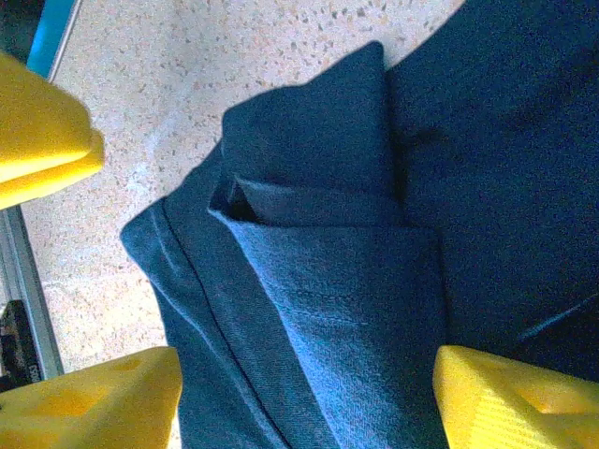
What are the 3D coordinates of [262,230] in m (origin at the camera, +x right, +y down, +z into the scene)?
(-0.011, 0.001, 0.106)

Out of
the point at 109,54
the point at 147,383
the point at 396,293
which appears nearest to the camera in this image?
the point at 147,383

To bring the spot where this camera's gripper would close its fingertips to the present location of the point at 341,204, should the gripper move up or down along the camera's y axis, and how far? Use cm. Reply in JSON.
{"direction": "up", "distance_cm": 4.1}

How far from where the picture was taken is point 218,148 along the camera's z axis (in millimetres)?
173

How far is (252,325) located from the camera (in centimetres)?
15.1

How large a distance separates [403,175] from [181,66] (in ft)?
0.51

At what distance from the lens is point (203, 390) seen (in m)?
0.17

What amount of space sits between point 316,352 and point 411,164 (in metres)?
0.07

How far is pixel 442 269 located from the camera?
10.6 cm

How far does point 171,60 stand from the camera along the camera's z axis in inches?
8.41

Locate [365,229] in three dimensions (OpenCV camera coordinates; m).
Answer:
(0.017, 0.000, 0.096)

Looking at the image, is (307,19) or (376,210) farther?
(307,19)

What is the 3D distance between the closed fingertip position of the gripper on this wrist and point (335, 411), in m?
0.02

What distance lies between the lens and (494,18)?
0.337 ft

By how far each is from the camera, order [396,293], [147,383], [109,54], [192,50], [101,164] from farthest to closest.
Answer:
[109,54]
[192,50]
[101,164]
[396,293]
[147,383]

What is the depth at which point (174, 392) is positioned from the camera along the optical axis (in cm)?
9.0

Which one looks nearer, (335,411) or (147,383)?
(147,383)

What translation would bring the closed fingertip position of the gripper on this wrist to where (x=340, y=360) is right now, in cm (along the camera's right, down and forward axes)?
(0.9, 0.1, 0.6)

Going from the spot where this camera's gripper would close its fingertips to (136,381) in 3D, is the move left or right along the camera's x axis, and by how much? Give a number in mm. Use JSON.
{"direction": "left", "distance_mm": 34}

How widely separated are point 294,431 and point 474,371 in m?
0.09

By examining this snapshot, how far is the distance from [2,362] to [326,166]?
43.8 cm

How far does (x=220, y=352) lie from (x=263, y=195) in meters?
0.08

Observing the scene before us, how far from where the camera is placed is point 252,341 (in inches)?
5.96

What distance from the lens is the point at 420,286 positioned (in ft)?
0.33

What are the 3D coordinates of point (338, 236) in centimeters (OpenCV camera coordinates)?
(1.0, 0.2, 9.7)

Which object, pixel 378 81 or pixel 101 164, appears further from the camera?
pixel 101 164
